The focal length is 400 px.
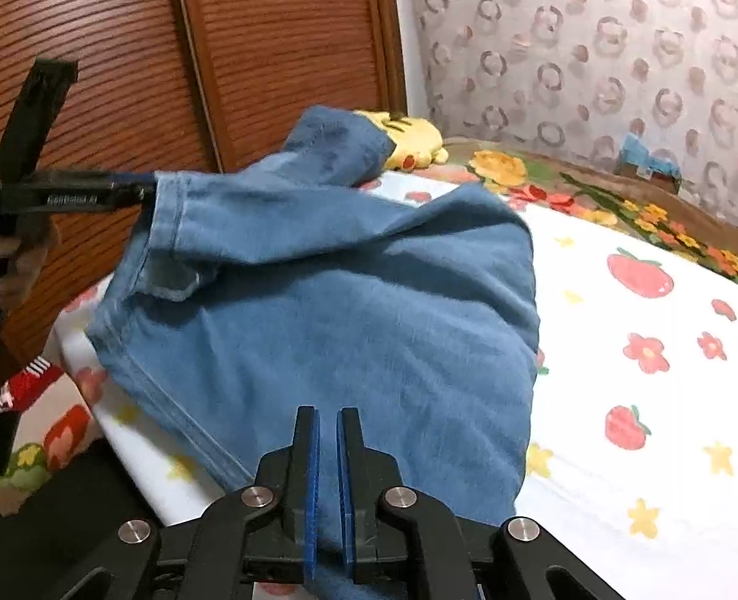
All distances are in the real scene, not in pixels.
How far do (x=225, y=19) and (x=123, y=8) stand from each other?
254mm

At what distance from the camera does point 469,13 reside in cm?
170.9

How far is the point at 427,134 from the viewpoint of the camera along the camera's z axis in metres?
1.250

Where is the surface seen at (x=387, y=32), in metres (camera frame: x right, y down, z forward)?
(0.087, -0.912, 1.173)

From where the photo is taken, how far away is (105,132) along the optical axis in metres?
0.643

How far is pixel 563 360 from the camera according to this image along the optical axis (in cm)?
25.3

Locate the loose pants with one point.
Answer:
(329, 317)

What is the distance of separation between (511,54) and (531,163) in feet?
2.844

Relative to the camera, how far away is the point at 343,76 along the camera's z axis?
1113 millimetres

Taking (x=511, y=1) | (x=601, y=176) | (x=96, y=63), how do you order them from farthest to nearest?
(x=511, y=1)
(x=601, y=176)
(x=96, y=63)

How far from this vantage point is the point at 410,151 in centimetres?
113.3

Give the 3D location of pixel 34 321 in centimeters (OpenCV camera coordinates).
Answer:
(-65.9, 3.4, 60.6)

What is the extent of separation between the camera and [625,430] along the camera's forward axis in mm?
205

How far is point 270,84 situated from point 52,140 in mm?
559

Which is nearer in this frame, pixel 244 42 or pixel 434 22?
pixel 244 42

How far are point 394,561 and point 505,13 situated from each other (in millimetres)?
2265

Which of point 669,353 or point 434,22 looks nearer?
point 669,353

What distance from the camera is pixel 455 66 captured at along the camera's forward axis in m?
1.956
